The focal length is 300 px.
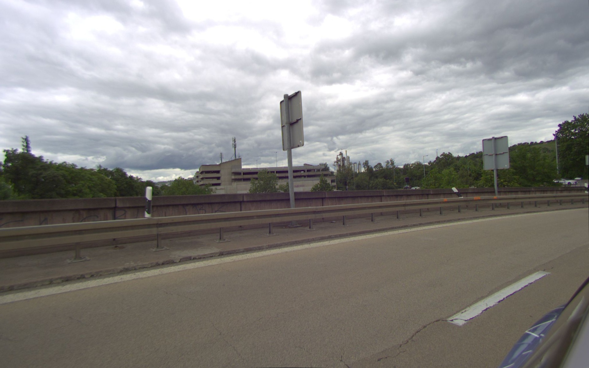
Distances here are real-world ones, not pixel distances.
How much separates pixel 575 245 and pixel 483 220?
13.5 ft

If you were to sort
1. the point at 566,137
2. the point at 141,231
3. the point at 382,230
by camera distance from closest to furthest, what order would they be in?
1. the point at 141,231
2. the point at 382,230
3. the point at 566,137

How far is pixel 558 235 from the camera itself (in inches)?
314

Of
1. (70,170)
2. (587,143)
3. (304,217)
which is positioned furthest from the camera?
(587,143)

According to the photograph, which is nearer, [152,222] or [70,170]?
[152,222]

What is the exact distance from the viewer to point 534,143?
5265 cm

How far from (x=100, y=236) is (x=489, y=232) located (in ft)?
30.5

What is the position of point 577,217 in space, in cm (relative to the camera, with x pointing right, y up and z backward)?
(1075, -135, -1139)

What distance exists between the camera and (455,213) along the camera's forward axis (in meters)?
12.0

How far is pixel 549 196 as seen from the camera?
51.7 feet

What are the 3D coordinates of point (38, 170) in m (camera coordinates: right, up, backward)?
(-36.42, 1.46, -44.00)

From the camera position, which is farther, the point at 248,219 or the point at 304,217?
the point at 304,217

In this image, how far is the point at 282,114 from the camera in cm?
959

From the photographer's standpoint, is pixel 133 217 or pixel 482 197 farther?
pixel 482 197

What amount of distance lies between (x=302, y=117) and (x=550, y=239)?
6828 mm

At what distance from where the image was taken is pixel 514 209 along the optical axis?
1394 centimetres

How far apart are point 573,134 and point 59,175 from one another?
112 m

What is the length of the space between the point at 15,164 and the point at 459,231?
54.8 metres

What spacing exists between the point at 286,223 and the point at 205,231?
2.50 metres

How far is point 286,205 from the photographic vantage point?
915 cm

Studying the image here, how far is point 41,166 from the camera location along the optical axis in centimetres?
4433

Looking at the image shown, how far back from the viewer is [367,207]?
9.40 meters

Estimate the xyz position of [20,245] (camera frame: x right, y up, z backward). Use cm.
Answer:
(-396, -92, -446)
